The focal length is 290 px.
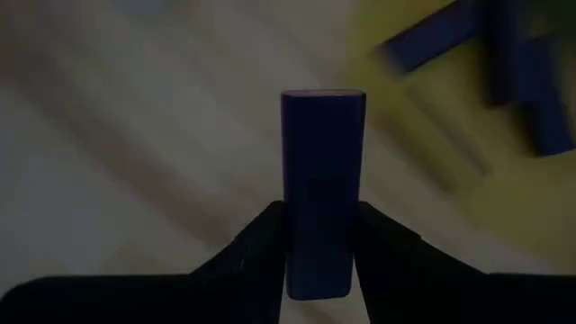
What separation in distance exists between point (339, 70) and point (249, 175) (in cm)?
9.0

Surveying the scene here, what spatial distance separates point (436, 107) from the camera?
0.192 meters

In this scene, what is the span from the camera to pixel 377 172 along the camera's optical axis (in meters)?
0.192

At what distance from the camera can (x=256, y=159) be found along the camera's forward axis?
191 millimetres

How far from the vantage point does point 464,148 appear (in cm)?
19.3

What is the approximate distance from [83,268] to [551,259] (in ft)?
1.026

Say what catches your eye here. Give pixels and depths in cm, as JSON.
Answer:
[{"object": "purple block", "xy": [323, 181], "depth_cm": 8.7}]

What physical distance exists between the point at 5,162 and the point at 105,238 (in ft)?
0.266

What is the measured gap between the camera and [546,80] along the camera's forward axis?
0.580 ft

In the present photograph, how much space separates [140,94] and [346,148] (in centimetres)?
16.0

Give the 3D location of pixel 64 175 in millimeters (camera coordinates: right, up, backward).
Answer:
(-149, -8, -189)

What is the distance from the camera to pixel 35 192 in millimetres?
189

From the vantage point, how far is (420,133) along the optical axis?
19.2cm

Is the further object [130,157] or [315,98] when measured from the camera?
[130,157]

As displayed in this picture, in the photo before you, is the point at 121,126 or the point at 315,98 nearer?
the point at 315,98

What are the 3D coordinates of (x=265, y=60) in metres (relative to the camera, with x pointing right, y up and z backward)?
(-0.017, 0.067, -0.190)

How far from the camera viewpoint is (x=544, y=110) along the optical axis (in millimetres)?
178
